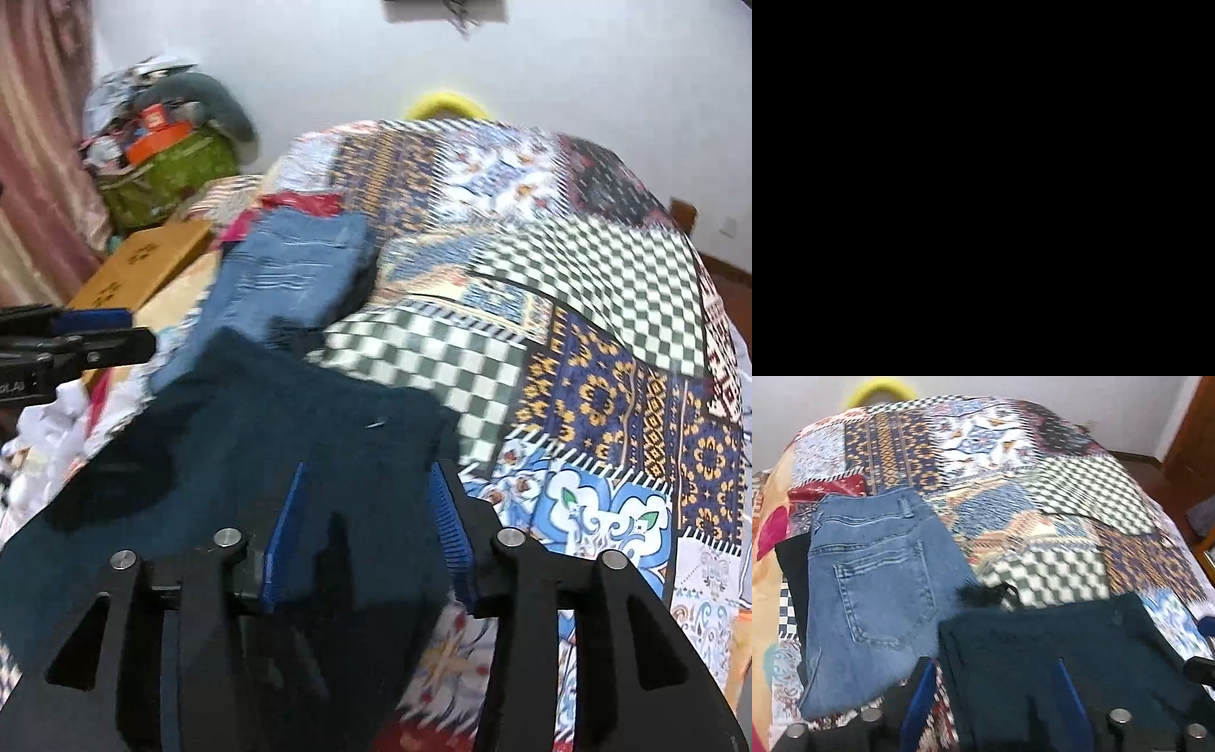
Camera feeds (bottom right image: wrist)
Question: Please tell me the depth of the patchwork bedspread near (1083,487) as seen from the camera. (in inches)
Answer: About 18.8 in.

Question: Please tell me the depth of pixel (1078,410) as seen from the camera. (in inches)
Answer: About 57.5 in.

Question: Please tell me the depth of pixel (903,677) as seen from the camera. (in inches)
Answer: About 9.5 in.

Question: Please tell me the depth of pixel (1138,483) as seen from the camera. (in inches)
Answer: About 65.9 in.

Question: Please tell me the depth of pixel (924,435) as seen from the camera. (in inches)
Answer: About 20.7 in.

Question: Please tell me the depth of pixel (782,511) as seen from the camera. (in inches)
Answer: About 15.3 in.

